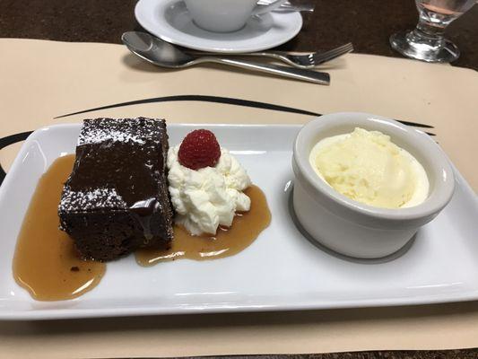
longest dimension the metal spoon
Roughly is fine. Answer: 0.16 meters
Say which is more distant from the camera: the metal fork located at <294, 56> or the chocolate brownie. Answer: The metal fork
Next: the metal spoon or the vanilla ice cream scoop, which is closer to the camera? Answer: The vanilla ice cream scoop
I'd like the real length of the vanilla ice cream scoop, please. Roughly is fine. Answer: 0.07 meters
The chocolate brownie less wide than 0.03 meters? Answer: No
